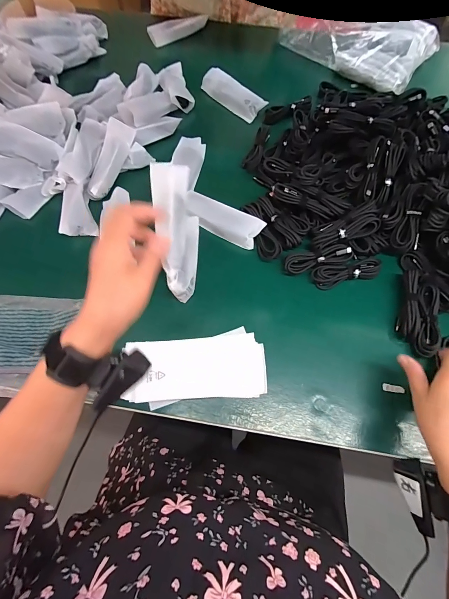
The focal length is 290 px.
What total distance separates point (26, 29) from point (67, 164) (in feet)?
1.384

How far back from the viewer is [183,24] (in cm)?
69.7

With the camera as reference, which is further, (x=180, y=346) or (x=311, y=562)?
(x=180, y=346)

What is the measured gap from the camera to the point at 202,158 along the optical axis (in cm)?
57.5

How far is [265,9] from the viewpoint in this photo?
766 millimetres

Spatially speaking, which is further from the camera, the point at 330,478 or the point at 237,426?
the point at 330,478

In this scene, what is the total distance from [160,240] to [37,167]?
38.8 centimetres

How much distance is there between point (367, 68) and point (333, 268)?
1.707ft

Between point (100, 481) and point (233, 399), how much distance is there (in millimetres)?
238

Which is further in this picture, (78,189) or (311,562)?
(78,189)

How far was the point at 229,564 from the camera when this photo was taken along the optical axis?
0.200 meters

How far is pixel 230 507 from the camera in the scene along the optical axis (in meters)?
0.243

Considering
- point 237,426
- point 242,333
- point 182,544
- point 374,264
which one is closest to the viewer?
point 182,544

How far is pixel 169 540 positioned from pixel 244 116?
71.0cm

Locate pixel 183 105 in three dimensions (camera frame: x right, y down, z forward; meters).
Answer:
(-0.090, -0.427, 0.637)

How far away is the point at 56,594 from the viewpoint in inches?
6.94

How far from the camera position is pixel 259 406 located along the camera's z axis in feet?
1.300

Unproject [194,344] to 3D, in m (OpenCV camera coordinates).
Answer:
(-0.043, 0.066, 0.424)

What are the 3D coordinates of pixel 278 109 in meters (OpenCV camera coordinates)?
(0.115, -0.404, 0.615)

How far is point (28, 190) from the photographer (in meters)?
0.522

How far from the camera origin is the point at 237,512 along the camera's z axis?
0.240m

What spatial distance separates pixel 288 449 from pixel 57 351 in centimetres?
40.4

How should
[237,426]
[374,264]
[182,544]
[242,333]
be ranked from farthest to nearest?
[374,264], [242,333], [237,426], [182,544]
